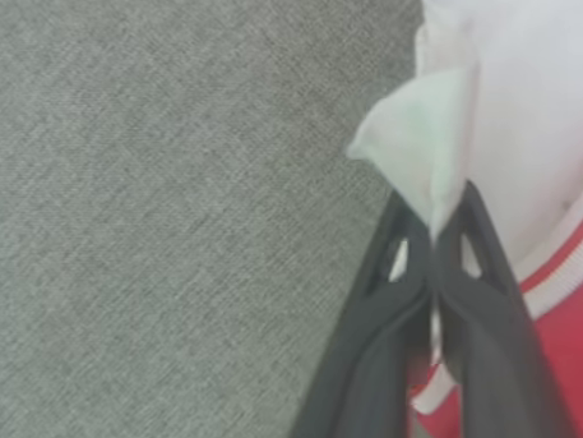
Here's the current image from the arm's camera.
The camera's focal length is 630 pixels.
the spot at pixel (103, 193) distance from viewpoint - 7.6 inches.
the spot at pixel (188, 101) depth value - 7.2 inches.
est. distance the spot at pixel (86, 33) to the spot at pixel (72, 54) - 0.3 inches.
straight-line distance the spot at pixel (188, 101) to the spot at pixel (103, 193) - 1.4 inches.
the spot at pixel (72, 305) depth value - 7.7 inches.
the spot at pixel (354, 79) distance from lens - 6.7 inches.
